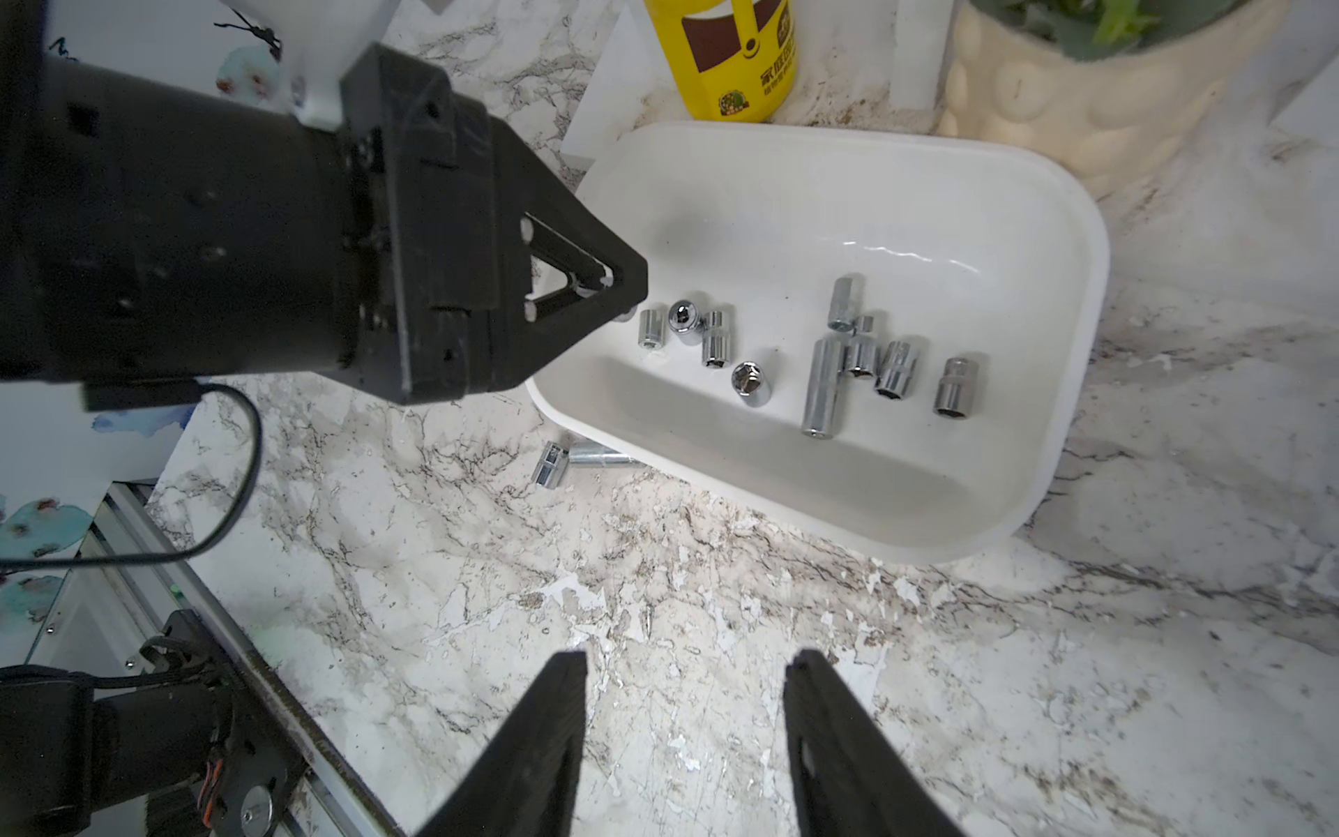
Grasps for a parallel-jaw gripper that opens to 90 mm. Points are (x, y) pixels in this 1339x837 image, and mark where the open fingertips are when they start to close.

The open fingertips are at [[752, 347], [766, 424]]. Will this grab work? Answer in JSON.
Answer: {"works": true}

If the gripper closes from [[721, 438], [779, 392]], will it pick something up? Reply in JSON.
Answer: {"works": false, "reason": "slips"}

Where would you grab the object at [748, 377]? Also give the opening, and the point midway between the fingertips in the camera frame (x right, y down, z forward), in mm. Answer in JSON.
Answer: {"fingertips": [[725, 411], [782, 364]], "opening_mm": 40, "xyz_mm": [46, -14, 264]}

